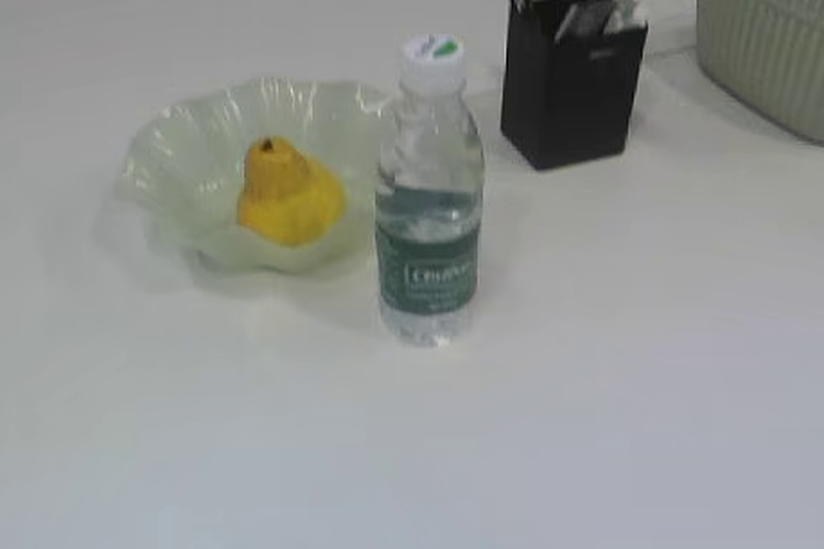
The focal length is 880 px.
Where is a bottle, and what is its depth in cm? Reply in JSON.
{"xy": [431, 165], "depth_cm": 45.5}
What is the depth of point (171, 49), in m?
0.85
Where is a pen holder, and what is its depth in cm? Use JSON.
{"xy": [568, 88], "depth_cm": 63.0}
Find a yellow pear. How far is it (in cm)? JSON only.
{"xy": [291, 201], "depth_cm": 56.6}
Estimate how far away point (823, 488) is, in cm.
44.9
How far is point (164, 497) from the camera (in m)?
0.47
